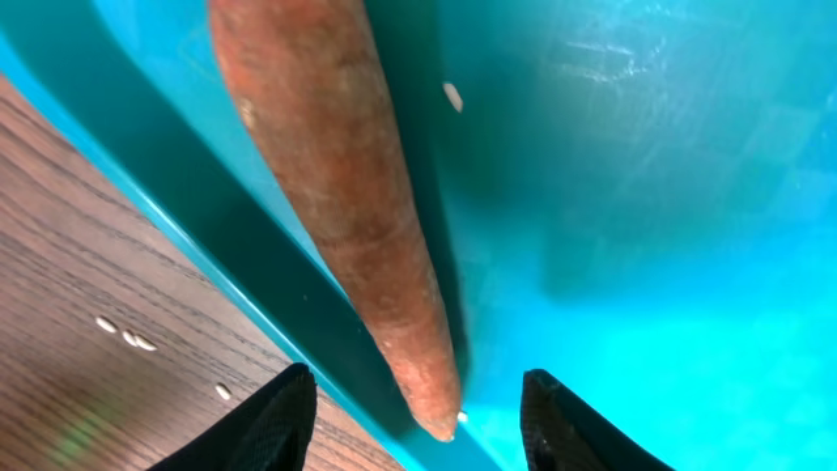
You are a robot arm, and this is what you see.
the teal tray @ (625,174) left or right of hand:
Right.
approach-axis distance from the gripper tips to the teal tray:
25 mm.
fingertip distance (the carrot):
72 mm.
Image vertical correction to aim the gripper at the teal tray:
Up.
